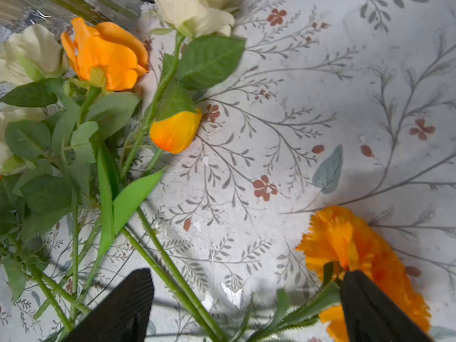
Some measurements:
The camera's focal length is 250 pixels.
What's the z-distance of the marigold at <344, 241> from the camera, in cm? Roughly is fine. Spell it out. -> Thirteen centimetres.
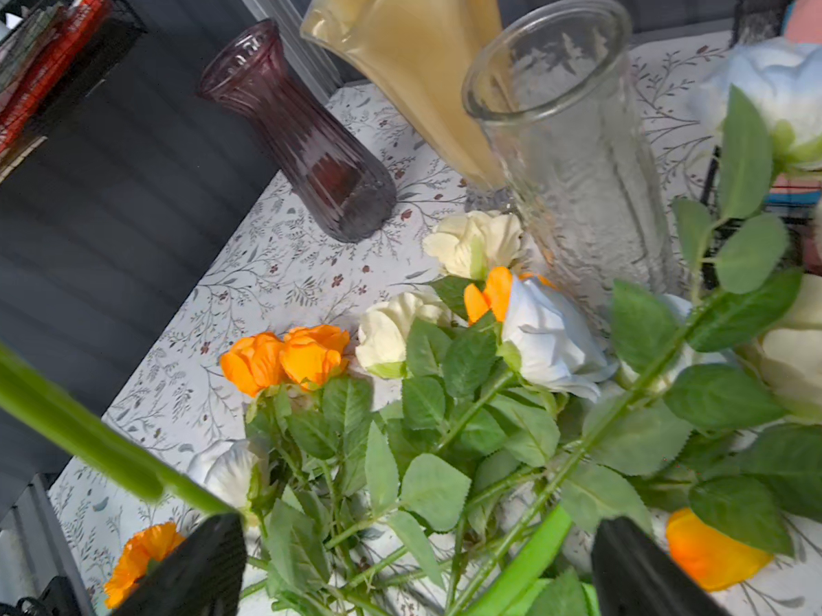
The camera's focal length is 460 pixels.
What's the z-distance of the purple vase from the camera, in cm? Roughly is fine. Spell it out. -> Forty-five centimetres.
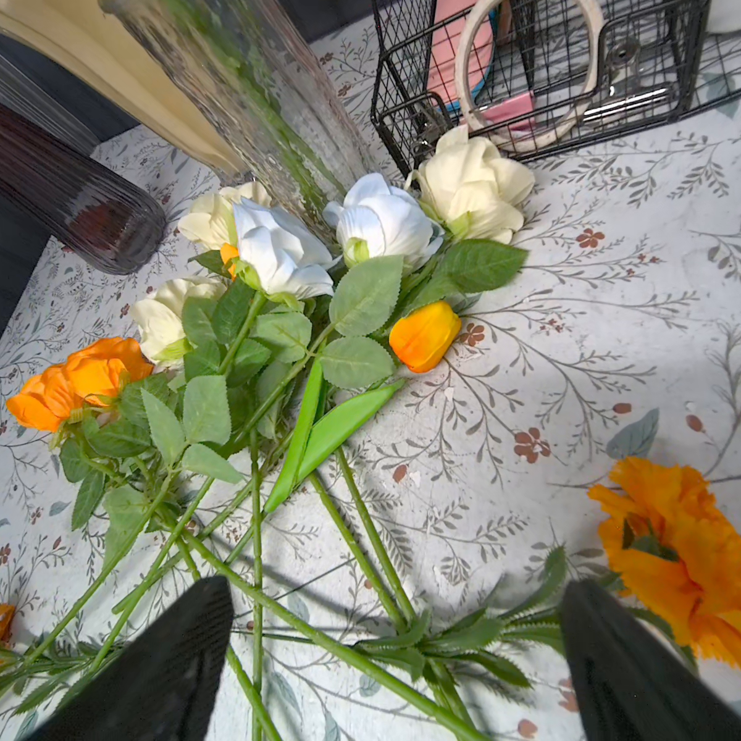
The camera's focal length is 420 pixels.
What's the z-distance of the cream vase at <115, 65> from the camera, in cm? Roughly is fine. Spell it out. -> Twenty-nine centimetres.
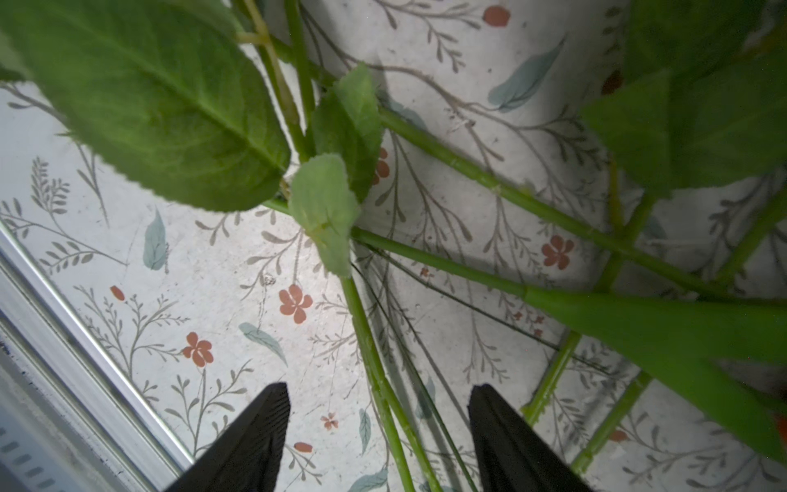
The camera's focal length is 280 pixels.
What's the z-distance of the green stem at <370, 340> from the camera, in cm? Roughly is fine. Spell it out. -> Thirteen centimetres.
